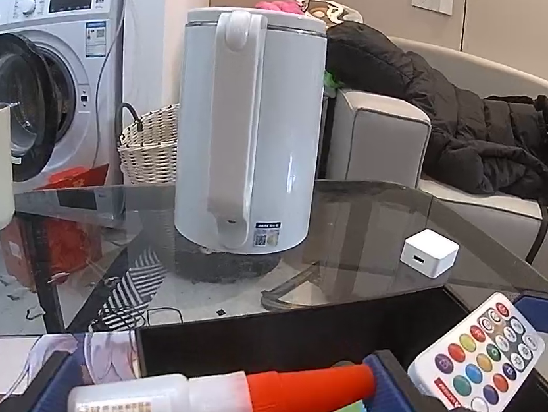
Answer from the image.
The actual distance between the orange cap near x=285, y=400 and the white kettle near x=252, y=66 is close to twenty-two centimetres.
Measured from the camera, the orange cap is ten centimetres away.
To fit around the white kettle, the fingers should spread thirteen centimetres.
